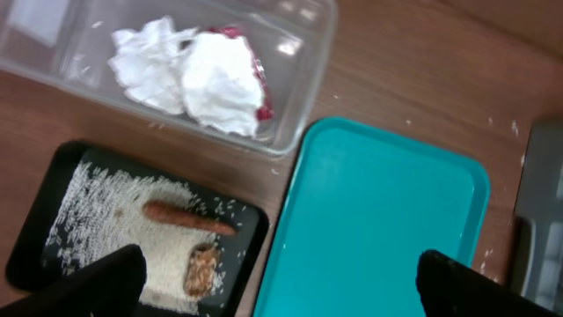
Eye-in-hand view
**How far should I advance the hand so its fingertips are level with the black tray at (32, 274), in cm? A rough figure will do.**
18 cm or so.

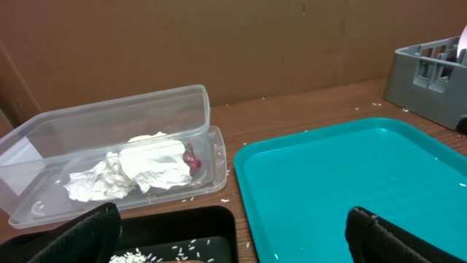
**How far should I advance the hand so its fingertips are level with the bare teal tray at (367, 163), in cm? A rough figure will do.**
23 cm or so.

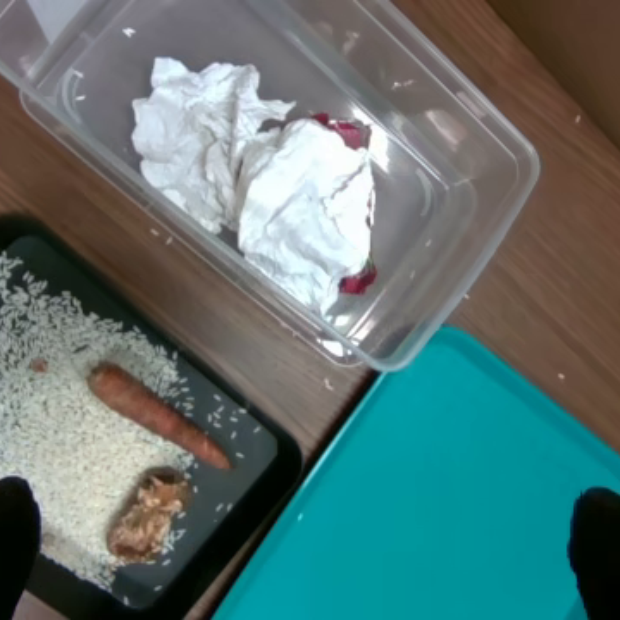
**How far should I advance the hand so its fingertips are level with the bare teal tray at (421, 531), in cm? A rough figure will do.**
27 cm or so.

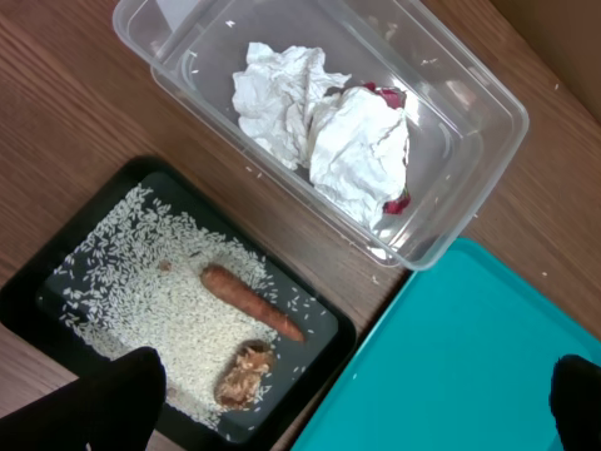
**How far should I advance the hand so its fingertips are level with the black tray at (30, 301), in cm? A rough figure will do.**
23 cm or so.

